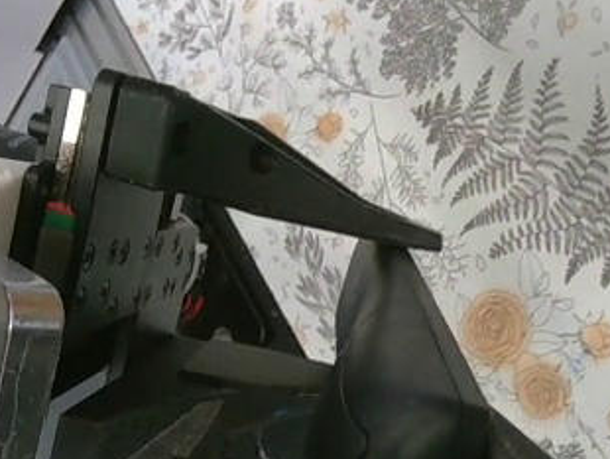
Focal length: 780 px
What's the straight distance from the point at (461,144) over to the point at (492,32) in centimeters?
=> 6.1 cm
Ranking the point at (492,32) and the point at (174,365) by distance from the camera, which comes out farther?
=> the point at (492,32)
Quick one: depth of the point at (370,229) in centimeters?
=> 22.4 cm
